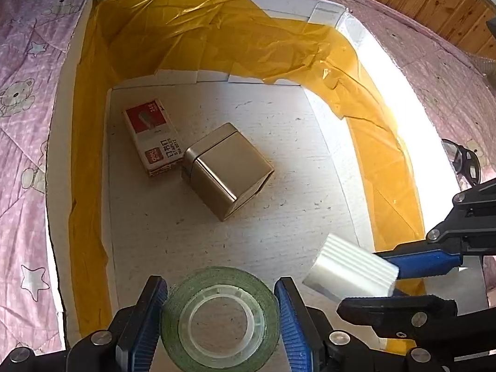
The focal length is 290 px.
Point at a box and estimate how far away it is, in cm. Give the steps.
Position in the image: (151, 130)
Opposite edges: (135, 144), (174, 127)
Size in pixels = sqrt((174 - 135)**2 + (144 - 127)**2) = 43 px
True size ~ 3.7 cm
Distance = focal length * true size / size in pixels = 290 * 3.7 / 43 = 25.0 cm
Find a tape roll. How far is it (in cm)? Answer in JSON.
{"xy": [205, 365], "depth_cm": 9.9}
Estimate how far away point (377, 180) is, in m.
0.215
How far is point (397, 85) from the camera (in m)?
0.172
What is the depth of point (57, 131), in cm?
11.6
